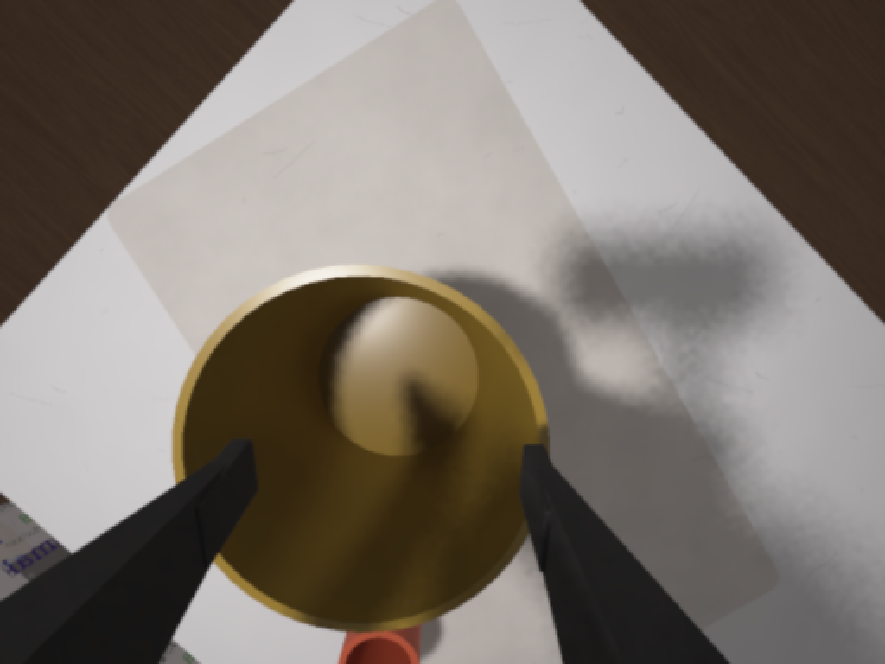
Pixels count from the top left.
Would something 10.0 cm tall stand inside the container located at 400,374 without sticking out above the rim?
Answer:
yes
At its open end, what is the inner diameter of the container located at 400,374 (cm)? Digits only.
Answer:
12.6
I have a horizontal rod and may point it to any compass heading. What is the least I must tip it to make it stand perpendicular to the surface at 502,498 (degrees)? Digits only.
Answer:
1
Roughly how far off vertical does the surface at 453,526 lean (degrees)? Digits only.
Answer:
2
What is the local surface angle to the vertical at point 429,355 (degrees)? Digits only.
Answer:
90
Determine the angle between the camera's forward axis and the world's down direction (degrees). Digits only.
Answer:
5
